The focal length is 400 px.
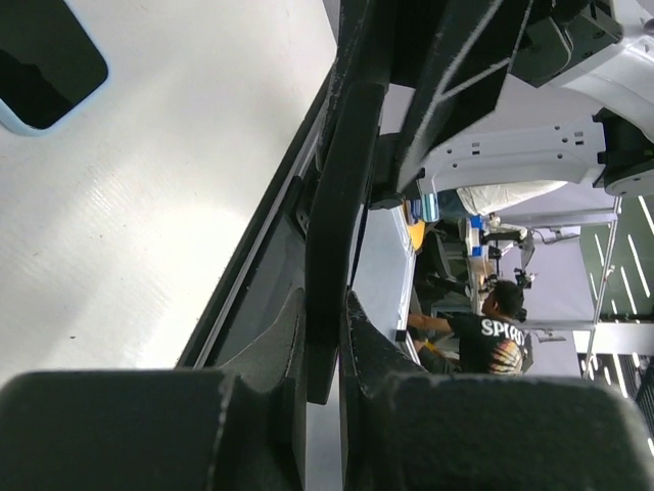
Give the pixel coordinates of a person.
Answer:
(488,332)

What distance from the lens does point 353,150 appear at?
109 millimetres

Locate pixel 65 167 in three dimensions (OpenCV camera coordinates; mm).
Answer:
(-160, -51, 241)

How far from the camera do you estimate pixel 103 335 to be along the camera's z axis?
10.22 inches

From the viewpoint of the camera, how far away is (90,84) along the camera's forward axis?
24.8 centimetres

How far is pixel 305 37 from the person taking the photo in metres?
0.56

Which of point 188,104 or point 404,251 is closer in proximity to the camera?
point 188,104

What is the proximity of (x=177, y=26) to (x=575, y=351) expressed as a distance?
474.7 cm

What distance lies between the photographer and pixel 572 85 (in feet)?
0.98

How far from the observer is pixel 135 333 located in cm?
28.2

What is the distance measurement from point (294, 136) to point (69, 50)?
0.30 m

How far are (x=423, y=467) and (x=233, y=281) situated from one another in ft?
1.23

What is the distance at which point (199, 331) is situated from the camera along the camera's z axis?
343 mm

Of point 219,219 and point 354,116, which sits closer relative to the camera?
point 354,116

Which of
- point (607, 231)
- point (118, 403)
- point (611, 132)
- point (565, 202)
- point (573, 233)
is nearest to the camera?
point (118, 403)

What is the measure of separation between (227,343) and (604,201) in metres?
3.38

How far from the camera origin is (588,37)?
0.25 meters

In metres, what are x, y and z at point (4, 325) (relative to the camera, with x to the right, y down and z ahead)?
(-0.171, 0.039, 0.208)
